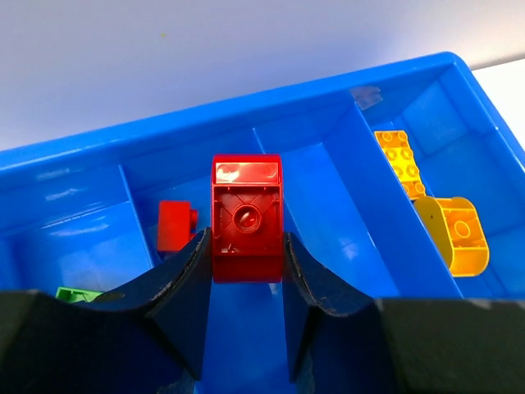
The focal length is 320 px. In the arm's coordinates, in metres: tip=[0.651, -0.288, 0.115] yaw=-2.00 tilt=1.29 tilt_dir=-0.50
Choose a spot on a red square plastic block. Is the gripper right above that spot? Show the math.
Red square plastic block: at (247, 180)
Where the gripper would land: (248, 237)
Error right in the image ≈ -0.005 m
Error up in the image ≈ 0.018 m
Image right, in the arm's axes = (cos(yaw), sin(yaw)) = (cos(-2.00), sin(-2.00)) = (-0.416, -0.909)
Image up, in the arm's axes = (-sin(yaw), cos(yaw)) = (0.909, -0.416)
Move = error right × image right + error up × image up = -0.005 × (-0.416, -0.909) + 0.018 × (0.909, -0.416) = (0.018, -0.003) m
New position = tip + move = (0.651, -0.288) + (0.018, -0.003) = (0.669, -0.291) m
Distance to move = √(0.018² + (-0.003)²) = 0.018 m
Lined up (within 0.02 m)? 0.018 < 0.02, so yes
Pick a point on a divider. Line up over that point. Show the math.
Divider: at (414, 263)
Where the gripper would land: (248, 237)
Error right in the image ≈ 0.129 m
Error up in the image ≈ 0.006 m (measured parallel to the ground, though from here the point appears below the landing spot)
Image right, in the arm's axes = (cos(yaw), sin(yaw)) = (cos(-2.00), sin(-2.00)) = (-0.416, -0.909)
Image up, in the arm's axes = (-sin(yaw), cos(yaw)) = (0.909, -0.416)
Move = error right × image right + error up × image up = 0.129 × (-0.416, -0.909) + 0.006 × (0.909, -0.416) = (-0.048, -0.120) m
New position = tip + move = (0.651, -0.288) + (-0.048, -0.120) = (0.603, -0.408) m
Distance to move = √((-0.048)² + (-0.120)²) = 0.129 m
Lined up before moving (within 0.02 m)? 0.129 ≥ 0.02, so no
